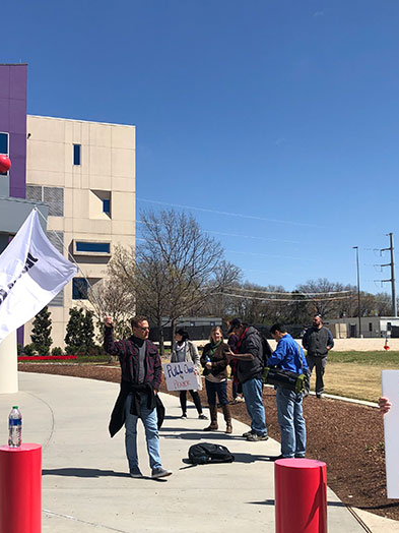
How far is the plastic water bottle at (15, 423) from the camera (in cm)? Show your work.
Edges: (15, 405), (14, 447)
Actual span ≈ 36.0 cm
Apparent span = √((15 − 14)² + (447 − 405)²) = 42 px
Focal length ≈ 610 px
Distance from the camera = focal length × actual span / apparent span = 610 × 36.0 / 42 = 522.9 cm
